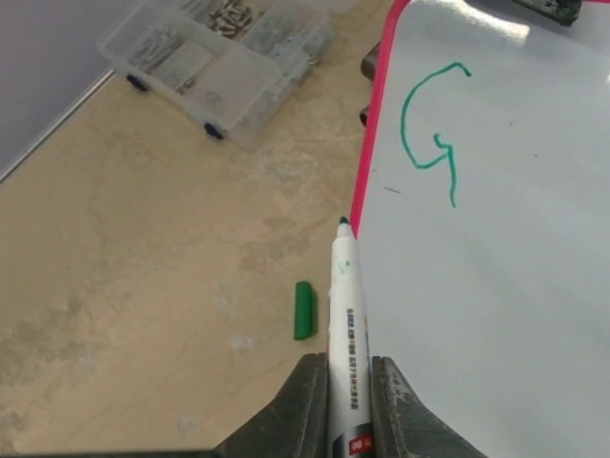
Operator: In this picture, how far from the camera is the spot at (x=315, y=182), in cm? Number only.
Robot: 46.4
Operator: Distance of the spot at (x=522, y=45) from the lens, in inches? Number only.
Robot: 9.8
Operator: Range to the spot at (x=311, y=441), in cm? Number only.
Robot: 8.8
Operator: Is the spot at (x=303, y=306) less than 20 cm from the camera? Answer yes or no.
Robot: No.
